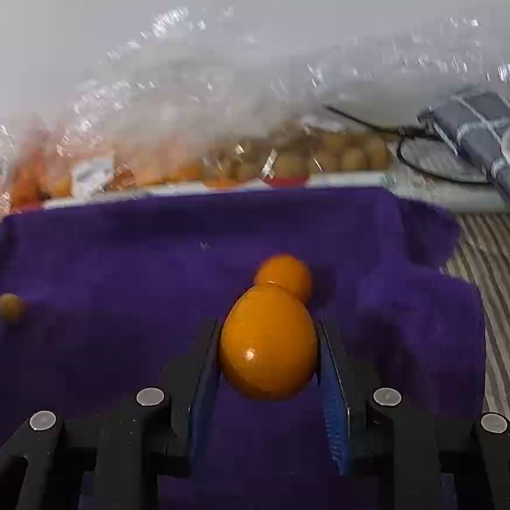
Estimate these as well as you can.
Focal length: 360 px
What camera-frame translation would place the small brownish fruit at column 9, row 307 exactly where the small orange fruit at column 283, row 275 is (left/right, up/down, forward/back)? Measure in cm. Positive means right and down and forward.
(19.5, -3.1, -2.2)
Reply with right or left: which side of the smooth egg-shaped orange fruit at column 268, row 348 is the small brownish fruit at column 9, row 307 on in the image?
left
Is the smooth egg-shaped orange fruit at column 268, row 348 narrow enough to fit between gripper fingers opened all the way to 1.7 centimetres? (Y/N)
N
Is the smooth egg-shaped orange fruit at column 268, row 348 supposed to come closer to the camera or go farther from the camera to get to the small orange fruit at column 283, row 275?
farther
